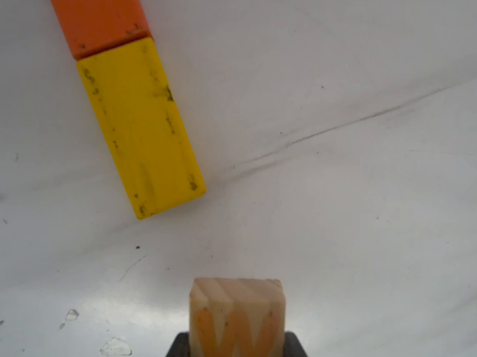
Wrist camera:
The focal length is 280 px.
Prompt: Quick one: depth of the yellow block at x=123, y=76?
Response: Its depth is about 10.1 centimetres.

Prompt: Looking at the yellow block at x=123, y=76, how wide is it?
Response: 2.8 centimetres or so.

